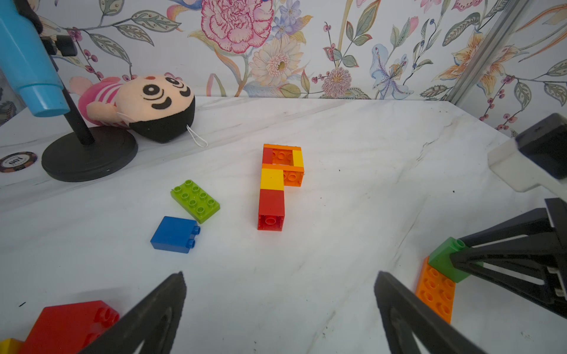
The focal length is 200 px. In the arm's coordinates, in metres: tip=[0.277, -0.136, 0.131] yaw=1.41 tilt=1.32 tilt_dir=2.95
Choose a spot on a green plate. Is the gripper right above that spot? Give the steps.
Green plate: pixel (195, 201)
Where the gripper would land: (263, 343)
Gap right in the picture ~ -0.098 m
Gap up in the picture ~ 0.132 m
Picture right, in the arm's axes = (cos(yaw), sin(yaw)) = (cos(1.41), sin(1.41)) = (0.160, 0.987)
Picture up, in the arm's axes = (-sin(yaw), cos(yaw)) = (-0.987, 0.160)
Move = gap right * picture right + gap up * picture up = -0.098 * (0.160, 0.987) + 0.132 * (-0.987, 0.160) = (-0.146, -0.076) m
New position = tip + move = (0.277, -0.136) + (-0.146, -0.076) = (0.131, -0.212) m
Distance to move = sqrt((-0.146)**2 + (-0.076)**2) = 0.165 m
Lined up (within 0.02 m)? 0.165 >= 0.02, so no
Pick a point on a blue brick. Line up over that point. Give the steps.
Blue brick: pixel (175, 234)
Where the gripper would land: (263, 343)
Gap right in the picture ~ -0.104 m
Gap up in the picture ~ 0.084 m
Picture right, in the arm's axes = (cos(yaw), sin(yaw)) = (cos(1.41), sin(1.41)) = (0.160, 0.987)
Picture up, in the arm's axes = (-sin(yaw), cos(yaw)) = (-0.987, 0.160)
Move = gap right * picture right + gap up * picture up = -0.104 * (0.160, 0.987) + 0.084 * (-0.987, 0.160) = (-0.100, -0.089) m
New position = tip + move = (0.277, -0.136) + (-0.100, -0.089) = (0.177, -0.225) m
Distance to move = sqrt((-0.100)**2 + (-0.089)**2) = 0.134 m
Lined up before moving (within 0.02 m)? 0.134 >= 0.02, so no
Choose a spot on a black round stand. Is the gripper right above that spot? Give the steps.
Black round stand: pixel (89, 153)
Where the gripper would land: (263, 343)
Gap right in the picture ~ -0.265 m
Gap up in the picture ~ 0.192 m
Picture right, in the arm's axes = (cos(yaw), sin(yaw)) = (cos(1.41), sin(1.41)) = (0.160, 0.987)
Picture up, in the arm's axes = (-sin(yaw), cos(yaw)) = (-0.987, 0.160)
Move = gap right * picture right + gap up * picture up = -0.265 * (0.160, 0.987) + 0.192 * (-0.987, 0.160) = (-0.232, -0.231) m
New position = tip + move = (0.277, -0.136) + (-0.232, -0.231) = (0.045, -0.367) m
Distance to move = sqrt((-0.232)**2 + (-0.231)**2) = 0.327 m
Lined up (within 0.02 m)? 0.327 >= 0.02, so no
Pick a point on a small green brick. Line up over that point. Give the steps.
Small green brick: pixel (445, 261)
Where the gripper would land: (263, 343)
Gap right in the picture ~ 0.192 m
Gap up in the picture ~ 0.065 m
Picture right, in the arm's axes = (cos(yaw), sin(yaw)) = (cos(1.41), sin(1.41)) = (0.160, 0.987)
Picture up, in the arm's axes = (-sin(yaw), cos(yaw)) = (-0.987, 0.160)
Move = gap right * picture right + gap up * picture up = 0.192 * (0.160, 0.987) + 0.065 * (-0.987, 0.160) = (-0.033, 0.200) m
New position = tip + move = (0.277, -0.136) + (-0.033, 0.200) = (0.244, 0.064) m
Distance to move = sqrt((-0.033)**2 + 0.200**2) = 0.203 m
Lined up before moving (within 0.02 m)? 0.203 >= 0.02, so no
